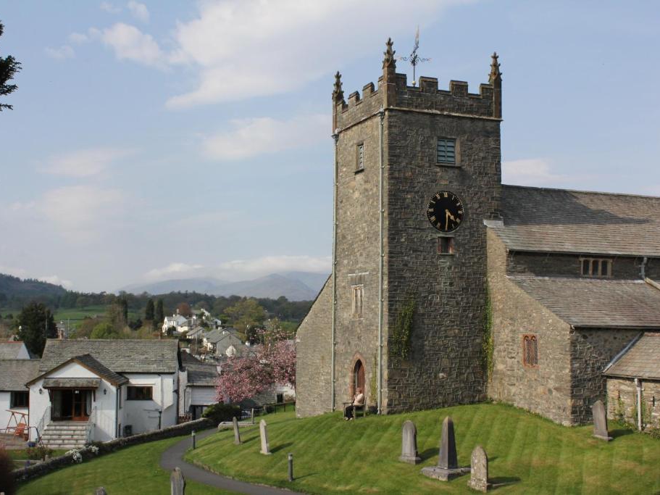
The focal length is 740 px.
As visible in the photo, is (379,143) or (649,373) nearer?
(649,373)

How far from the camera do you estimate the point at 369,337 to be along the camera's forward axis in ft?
105

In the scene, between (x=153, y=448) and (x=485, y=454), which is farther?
(x=153, y=448)

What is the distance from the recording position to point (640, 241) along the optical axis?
114 ft

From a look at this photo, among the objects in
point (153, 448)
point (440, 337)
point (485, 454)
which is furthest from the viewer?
point (153, 448)

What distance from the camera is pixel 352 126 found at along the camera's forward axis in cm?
3414

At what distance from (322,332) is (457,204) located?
33.7 feet

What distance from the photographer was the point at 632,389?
89.9 ft

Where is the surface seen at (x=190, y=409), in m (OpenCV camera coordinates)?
(-11.07, 12.78, 58.77)

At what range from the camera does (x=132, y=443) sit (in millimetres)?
41733

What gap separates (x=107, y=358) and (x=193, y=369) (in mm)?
12108

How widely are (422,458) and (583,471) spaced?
5362 millimetres

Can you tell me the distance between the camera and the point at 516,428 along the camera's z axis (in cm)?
2808

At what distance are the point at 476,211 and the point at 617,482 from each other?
13.3 metres

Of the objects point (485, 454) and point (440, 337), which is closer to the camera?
point (485, 454)

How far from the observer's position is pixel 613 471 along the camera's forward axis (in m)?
23.7

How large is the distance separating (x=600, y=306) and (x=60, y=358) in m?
36.9

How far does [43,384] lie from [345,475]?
27.5 metres

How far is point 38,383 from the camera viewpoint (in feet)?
153

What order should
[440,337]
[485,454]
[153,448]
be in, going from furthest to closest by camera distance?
[153,448]
[440,337]
[485,454]

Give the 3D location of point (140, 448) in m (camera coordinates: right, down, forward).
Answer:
(-10.11, 10.73, 39.53)

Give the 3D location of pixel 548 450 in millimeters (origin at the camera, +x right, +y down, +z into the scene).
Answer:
(7521, 6996, 25773)

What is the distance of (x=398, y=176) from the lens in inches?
1237
